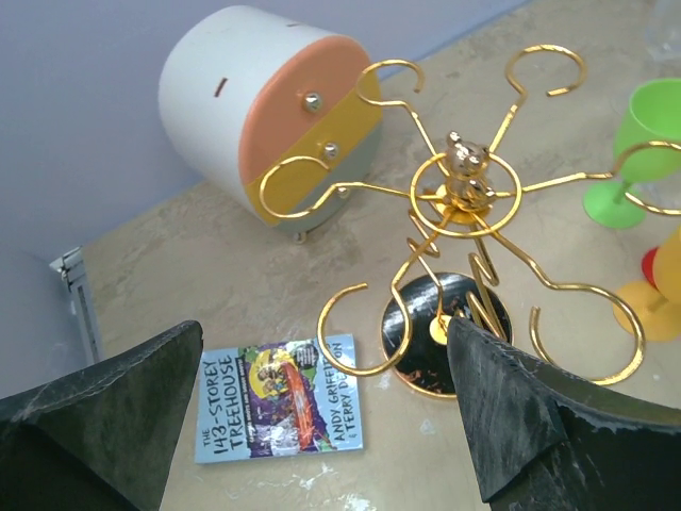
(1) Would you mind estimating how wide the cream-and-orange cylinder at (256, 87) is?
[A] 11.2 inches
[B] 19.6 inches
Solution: A
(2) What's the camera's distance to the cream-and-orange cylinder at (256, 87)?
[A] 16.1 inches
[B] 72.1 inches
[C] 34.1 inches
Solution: A
